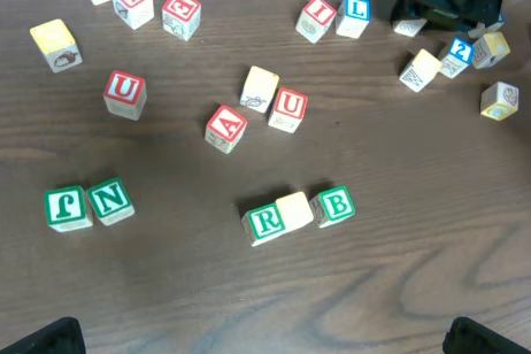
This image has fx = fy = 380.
Not the length, the width: how wide is the green cube at (x=114, y=208)? Reply in plain English.
Something like 3 cm.
How wide does the hand have to open to take the red-faced cube at (x=124, y=93)? Reply in plain English.
Just about 3 cm.
What's the minimum gripper opening that fits around the yellow block at (x=49, y=33)? Reply in plain English.
It's about 3 cm across.
Report the depth value at the red-faced cube at (x=124, y=93). Reply in plain English.
Roughly 34 cm.
